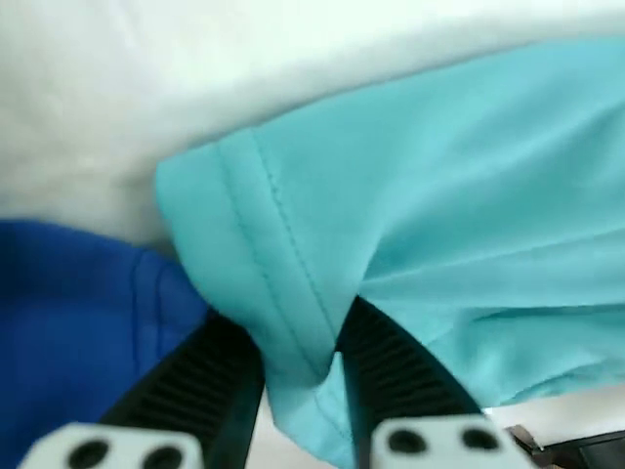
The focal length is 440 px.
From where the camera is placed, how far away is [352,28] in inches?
2.82

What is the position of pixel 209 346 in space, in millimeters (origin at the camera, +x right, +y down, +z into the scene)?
(-23, 26, 100)

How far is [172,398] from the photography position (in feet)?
0.28

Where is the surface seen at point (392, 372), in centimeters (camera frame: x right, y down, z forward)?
(1.7, 2.9, 9.3)

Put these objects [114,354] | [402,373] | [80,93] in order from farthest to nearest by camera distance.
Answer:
1. [114,354]
2. [402,373]
3. [80,93]

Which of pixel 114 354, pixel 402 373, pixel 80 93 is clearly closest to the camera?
pixel 80 93

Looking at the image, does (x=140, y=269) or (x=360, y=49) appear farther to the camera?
(x=140, y=269)

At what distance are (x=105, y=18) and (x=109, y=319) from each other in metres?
0.07

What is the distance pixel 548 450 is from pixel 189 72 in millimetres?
320

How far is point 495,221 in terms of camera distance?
0.11 metres

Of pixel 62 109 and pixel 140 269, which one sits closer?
pixel 62 109

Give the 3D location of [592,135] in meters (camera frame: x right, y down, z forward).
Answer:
(0.062, -0.022, 0.097)

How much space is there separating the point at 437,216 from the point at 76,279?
0.08 m

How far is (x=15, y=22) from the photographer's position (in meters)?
0.06

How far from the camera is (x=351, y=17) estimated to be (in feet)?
0.23

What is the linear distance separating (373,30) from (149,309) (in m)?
0.08

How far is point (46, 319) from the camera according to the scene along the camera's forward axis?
10.2cm

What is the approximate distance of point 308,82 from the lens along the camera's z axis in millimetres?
77

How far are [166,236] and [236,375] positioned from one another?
3.4 centimetres

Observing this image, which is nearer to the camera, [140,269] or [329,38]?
[329,38]

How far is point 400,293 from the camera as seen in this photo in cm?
12.0

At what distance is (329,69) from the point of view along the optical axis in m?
0.08
